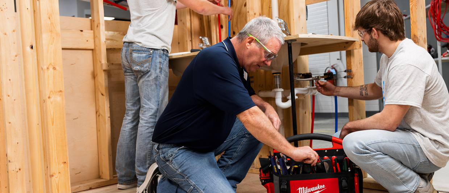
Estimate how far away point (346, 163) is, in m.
1.497
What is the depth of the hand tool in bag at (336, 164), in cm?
149.7
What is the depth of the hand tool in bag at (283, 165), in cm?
149.9
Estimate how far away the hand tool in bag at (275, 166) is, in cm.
153.3
